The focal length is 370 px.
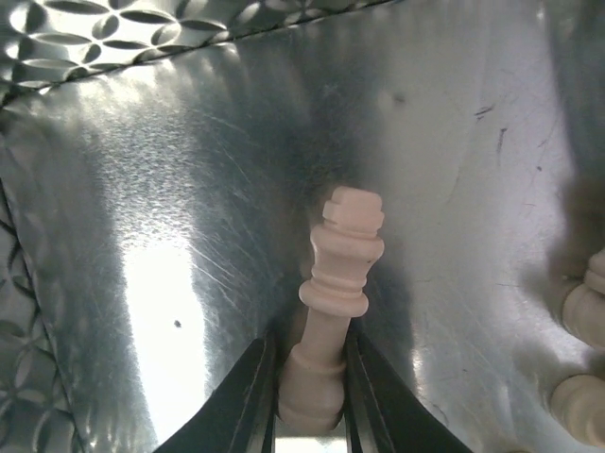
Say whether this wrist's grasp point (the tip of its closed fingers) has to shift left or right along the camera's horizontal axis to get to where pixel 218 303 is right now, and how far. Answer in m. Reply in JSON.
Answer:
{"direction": "left", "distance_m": 0.024}

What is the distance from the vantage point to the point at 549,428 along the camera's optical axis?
0.10 m

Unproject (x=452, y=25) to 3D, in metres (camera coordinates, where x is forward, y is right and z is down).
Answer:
(0.087, 0.037, -0.048)

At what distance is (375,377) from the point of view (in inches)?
2.68

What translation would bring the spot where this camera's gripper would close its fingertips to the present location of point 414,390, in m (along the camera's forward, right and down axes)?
(0.003, 0.028, 0.010)

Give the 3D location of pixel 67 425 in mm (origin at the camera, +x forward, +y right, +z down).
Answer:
(100, -63, 54)

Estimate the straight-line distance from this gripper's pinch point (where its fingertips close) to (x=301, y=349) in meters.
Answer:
0.01

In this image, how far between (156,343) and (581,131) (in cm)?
12.1

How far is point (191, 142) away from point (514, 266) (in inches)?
3.47

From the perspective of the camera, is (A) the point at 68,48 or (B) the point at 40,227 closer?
(A) the point at 68,48

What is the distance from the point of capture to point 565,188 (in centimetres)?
9.1

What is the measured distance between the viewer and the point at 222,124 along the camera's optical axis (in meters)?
0.09

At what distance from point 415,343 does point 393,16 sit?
8.2 centimetres

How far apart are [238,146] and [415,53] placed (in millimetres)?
48

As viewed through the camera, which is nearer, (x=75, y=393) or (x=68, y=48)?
(x=68, y=48)

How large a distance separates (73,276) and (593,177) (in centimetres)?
13.6

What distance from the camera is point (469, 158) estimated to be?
9.1cm

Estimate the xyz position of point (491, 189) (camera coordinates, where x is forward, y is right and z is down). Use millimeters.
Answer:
(92, 48, -10)

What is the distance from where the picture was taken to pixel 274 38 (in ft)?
0.29

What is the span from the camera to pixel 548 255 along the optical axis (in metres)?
0.09

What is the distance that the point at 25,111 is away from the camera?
9.4 cm

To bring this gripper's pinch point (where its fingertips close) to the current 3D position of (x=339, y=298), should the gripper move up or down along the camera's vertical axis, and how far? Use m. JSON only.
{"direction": "up", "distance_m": 0.018}

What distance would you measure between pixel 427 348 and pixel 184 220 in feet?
0.24

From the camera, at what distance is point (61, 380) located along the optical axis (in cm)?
10.1
